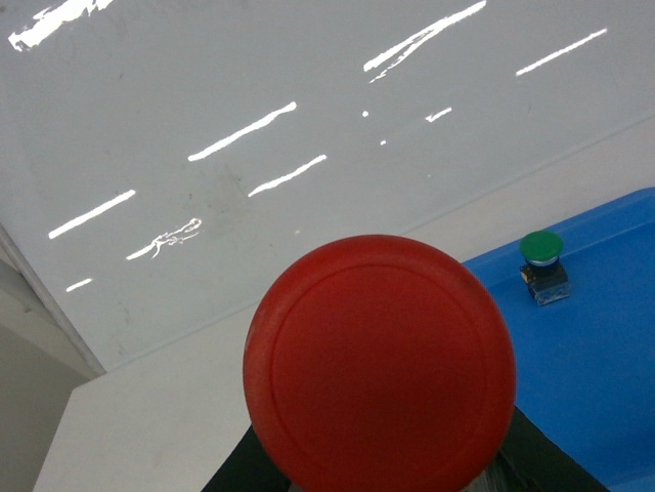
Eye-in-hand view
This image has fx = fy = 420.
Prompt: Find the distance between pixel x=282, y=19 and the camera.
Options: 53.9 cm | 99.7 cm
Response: 53.9 cm

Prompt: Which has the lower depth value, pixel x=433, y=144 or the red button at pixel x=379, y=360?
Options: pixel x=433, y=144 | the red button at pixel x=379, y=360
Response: the red button at pixel x=379, y=360

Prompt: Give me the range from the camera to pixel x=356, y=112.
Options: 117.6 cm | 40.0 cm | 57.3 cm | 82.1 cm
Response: 57.3 cm

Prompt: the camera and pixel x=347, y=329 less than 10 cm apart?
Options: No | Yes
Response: Yes

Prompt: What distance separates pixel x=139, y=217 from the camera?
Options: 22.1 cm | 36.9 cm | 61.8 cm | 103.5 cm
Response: 61.8 cm

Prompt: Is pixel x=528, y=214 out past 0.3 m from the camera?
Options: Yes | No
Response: Yes

